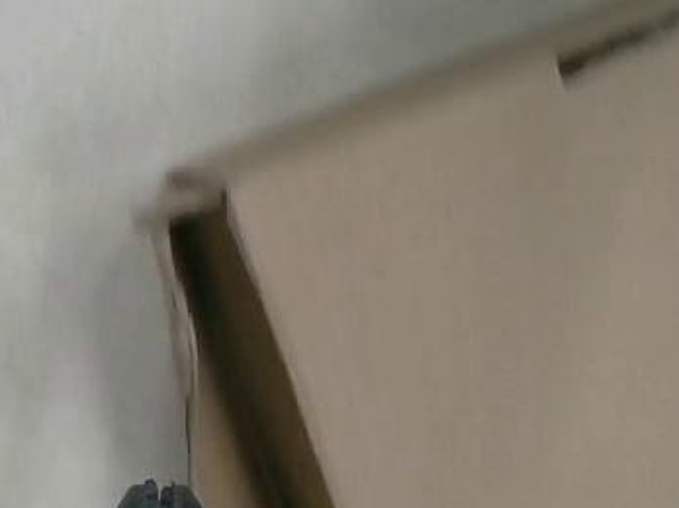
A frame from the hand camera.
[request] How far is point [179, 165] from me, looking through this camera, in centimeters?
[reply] Approximately 19.3 cm.
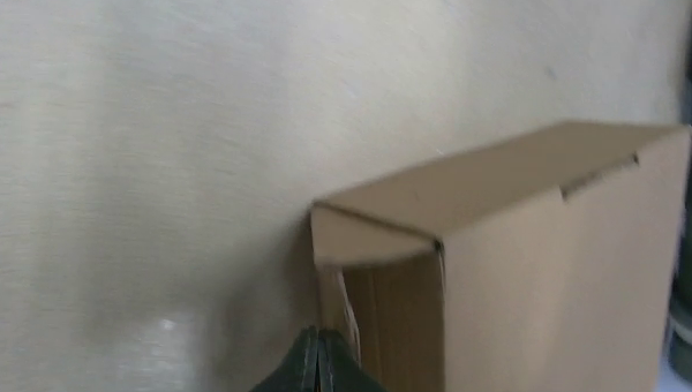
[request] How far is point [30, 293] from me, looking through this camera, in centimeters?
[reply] Approximately 12.6 cm.
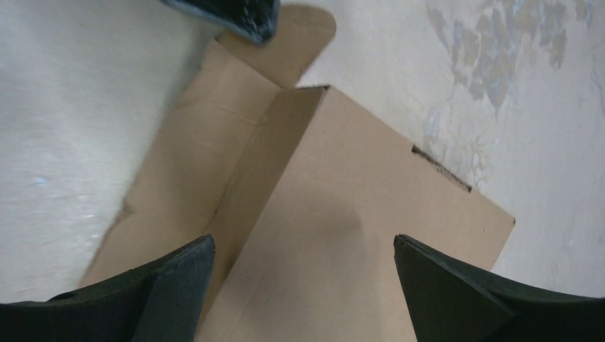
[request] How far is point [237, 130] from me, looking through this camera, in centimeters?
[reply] Approximately 19.6 cm.
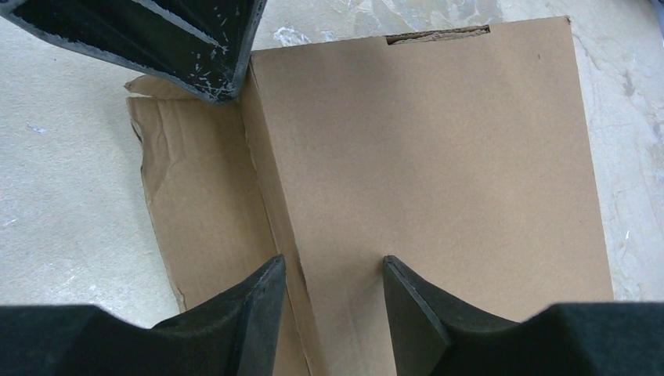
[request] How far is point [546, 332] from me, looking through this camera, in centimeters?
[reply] Approximately 4.0 cm.
